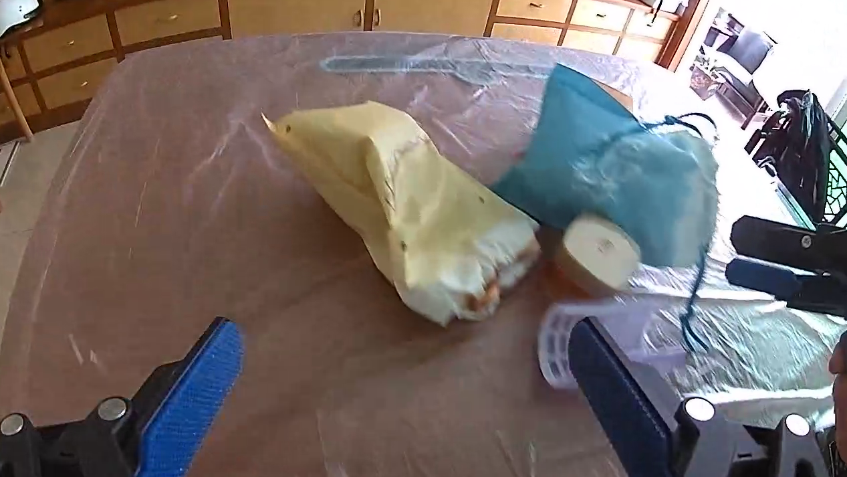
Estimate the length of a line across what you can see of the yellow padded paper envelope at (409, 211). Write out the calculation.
Actual span ≈ 13.0 cm
Edges: (293, 113), (501, 289)
Span in pixels = √((501 − 293)² + (289 − 113)²) = 272 px
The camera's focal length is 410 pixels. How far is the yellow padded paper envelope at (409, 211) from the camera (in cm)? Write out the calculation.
Distance = focal length × actual span ÷ span in pixels = 410 × 13.0 ÷ 272 = 19.6 cm
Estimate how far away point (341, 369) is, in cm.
17.3
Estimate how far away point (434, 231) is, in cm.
18.0
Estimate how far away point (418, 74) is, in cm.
33.4
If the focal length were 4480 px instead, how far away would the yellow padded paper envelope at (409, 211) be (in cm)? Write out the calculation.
Distance = focal length × actual span ÷ span in pixels = 4480 × 13.0 ÷ 272 = 214.1 cm
